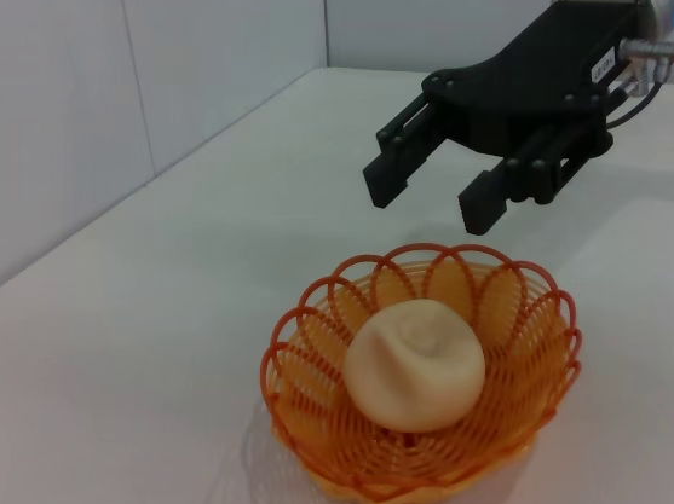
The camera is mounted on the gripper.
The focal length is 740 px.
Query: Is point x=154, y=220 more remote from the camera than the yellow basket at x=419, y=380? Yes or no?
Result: yes
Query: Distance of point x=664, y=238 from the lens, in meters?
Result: approximately 0.519 m
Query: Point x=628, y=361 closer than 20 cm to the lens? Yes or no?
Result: no
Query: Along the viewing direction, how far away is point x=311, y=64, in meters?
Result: approximately 0.861 m
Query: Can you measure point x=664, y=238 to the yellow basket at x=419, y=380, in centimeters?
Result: approximately 28.1 cm
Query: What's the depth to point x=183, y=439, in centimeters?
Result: approximately 35.0 cm
